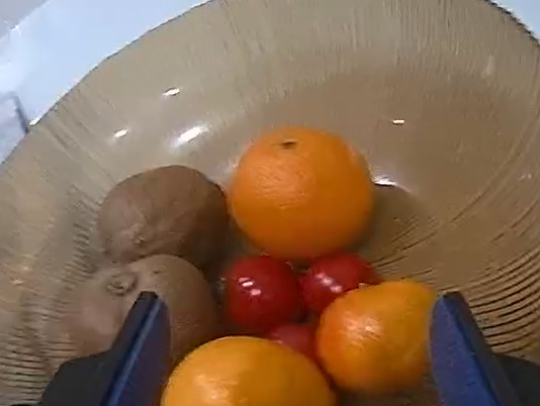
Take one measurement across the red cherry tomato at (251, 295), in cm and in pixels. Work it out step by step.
Physical span ≈ 3.0 cm
Opposite edges: (224, 300), (300, 289)
Span in the image = √((300 - 224)² + (300 - 289)²) = 77 px
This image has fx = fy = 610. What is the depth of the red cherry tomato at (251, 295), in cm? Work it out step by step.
Distance = focal length · physical span / span in the image = 610 · 3.0 / 77 = 23.8 cm
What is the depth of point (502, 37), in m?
0.217
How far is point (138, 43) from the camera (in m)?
0.312
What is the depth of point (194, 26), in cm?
31.2
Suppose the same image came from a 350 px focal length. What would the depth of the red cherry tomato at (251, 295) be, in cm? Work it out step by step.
Distance = focal length · physical span / span in the image = 350 · 3.0 / 77 = 13.6 cm
